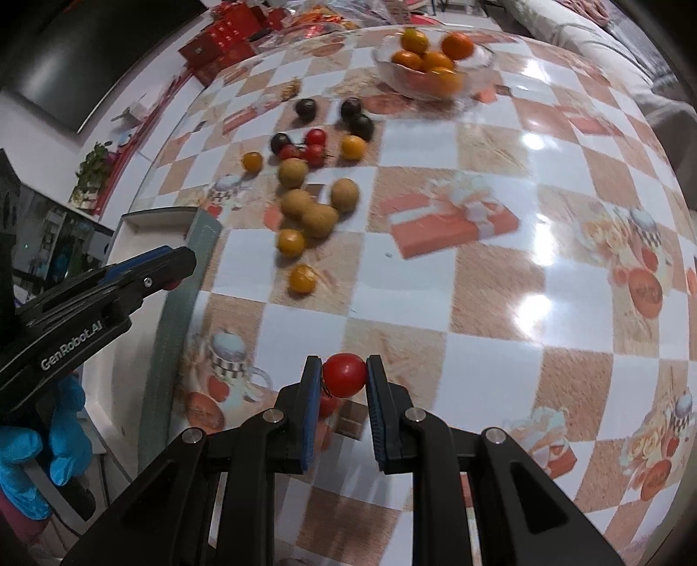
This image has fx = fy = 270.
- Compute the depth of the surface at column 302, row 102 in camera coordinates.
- 23.0 centimeters
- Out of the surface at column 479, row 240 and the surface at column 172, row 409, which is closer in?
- the surface at column 479, row 240
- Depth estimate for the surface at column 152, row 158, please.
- 136.6 centimeters
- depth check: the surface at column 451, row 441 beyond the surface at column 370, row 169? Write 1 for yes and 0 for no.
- 0
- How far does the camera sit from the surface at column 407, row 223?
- 18.4 centimeters
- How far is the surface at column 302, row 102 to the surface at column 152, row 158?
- 190.9 centimeters
